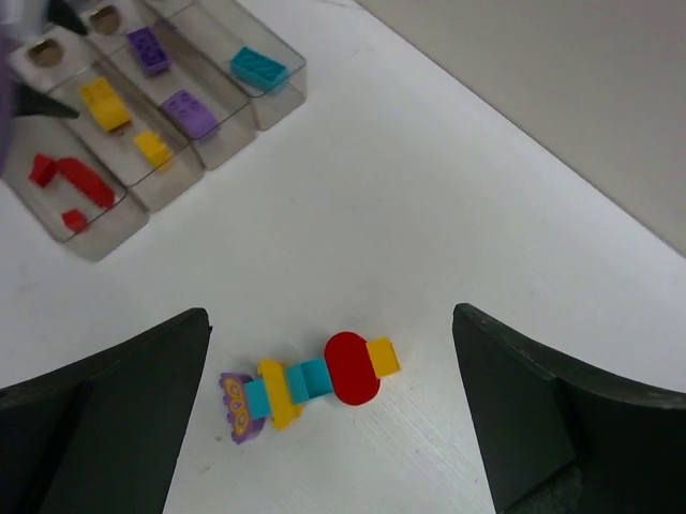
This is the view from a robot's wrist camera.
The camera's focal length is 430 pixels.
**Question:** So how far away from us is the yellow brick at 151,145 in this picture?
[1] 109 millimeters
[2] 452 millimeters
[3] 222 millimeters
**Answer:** 2

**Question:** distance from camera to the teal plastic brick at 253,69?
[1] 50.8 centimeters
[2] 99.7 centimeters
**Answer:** 1

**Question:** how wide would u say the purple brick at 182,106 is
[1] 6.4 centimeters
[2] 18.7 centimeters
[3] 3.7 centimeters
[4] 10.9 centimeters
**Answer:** 3

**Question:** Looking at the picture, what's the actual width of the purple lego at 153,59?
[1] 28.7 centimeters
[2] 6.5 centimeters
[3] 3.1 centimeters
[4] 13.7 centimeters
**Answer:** 3

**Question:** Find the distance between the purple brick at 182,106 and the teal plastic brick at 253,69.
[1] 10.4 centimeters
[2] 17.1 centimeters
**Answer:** 1

